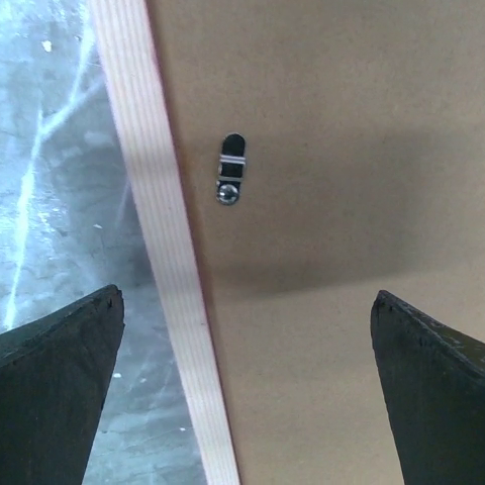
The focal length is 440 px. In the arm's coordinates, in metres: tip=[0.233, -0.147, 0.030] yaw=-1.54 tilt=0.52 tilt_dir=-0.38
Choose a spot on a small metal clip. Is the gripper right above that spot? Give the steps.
Small metal clip: pixel (231, 162)
Spot straight below the gripper: (236, 267)
Gap right in the image ≈ -0.002 m
Gap up in the image ≈ 0.041 m
Image right, in the arm's axes = (cos(yaw), sin(yaw)) = (cos(-1.54), sin(-1.54)) = (0.031, -1.000)
Image up, in the arm's axes = (-sin(yaw), cos(yaw)) = (1.000, 0.031)
Move = gap right × image right + gap up × image up = -0.002 × (0.031, -1.000) + 0.041 × (1.000, 0.031) = (0.041, 0.003) m
New position = tip + move = (0.233, -0.147) + (0.041, 0.003) = (0.274, -0.144) m
Length of the move = √(0.041² + 0.003²) = 0.041 m
Lined up (within 0.02 m)? 0.041 ≥ 0.02, so no
